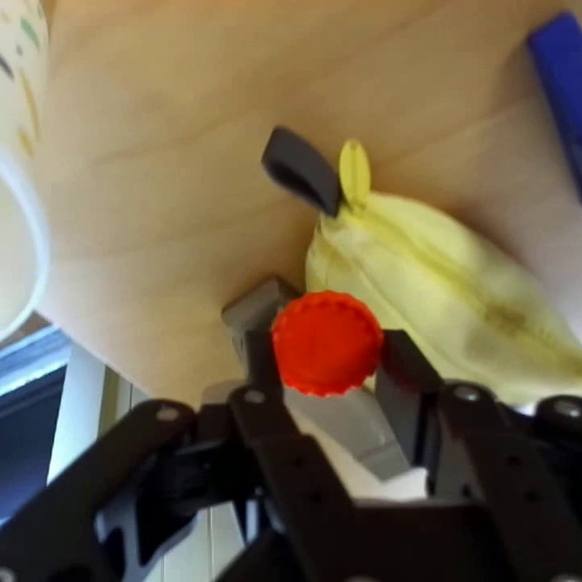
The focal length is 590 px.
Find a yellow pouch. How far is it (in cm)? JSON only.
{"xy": [453, 298], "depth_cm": 26.0}
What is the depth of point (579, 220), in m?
0.283
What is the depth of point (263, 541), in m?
0.089
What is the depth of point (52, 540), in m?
0.087
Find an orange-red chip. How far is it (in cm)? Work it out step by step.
Pixel: (325, 341)
Opposite edges: (321, 292), (336, 395)
Size in pixels = sqrt((336 - 321)**2 + (395 - 292)**2) = 104 px
True size ~ 2.8 cm
Depth = focal length * true size / size in pixels = 590 * 2.8 / 104 = 15.9 cm
